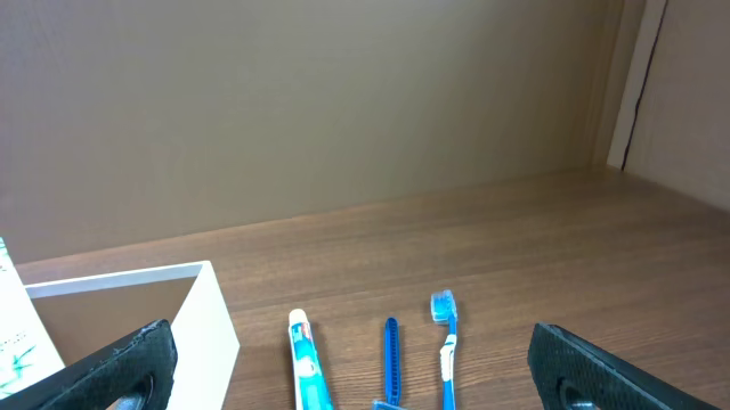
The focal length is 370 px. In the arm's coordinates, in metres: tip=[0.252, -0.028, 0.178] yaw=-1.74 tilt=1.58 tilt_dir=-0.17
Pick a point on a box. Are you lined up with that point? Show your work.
Box: pixel (92, 308)
Where the gripper would land if lowered straight down: below the image
Gap right in the image ≈ -0.256 m
Gap up in the image ≈ 0.184 m
Image right, in the arm's axes = (cos(yaw), sin(yaw)) = (cos(-1.74), sin(-1.74)) = (-0.168, -0.986)
Image up, in the arm's axes = (-sin(yaw), cos(yaw)) = (0.986, -0.168)
Move = gap right × image right + gap up × image up = -0.256 × (-0.168, -0.986) + 0.184 × (0.986, -0.168) = (0.224, 0.222) m
Goal = tip + move = (0.252, -0.028) + (0.224, 0.222) = (0.476, 0.194) m
Length of the move = √(0.224² + 0.222²) = 0.315 m
Lined up (within 0.02 m)? 0.315 ≥ 0.02, so no
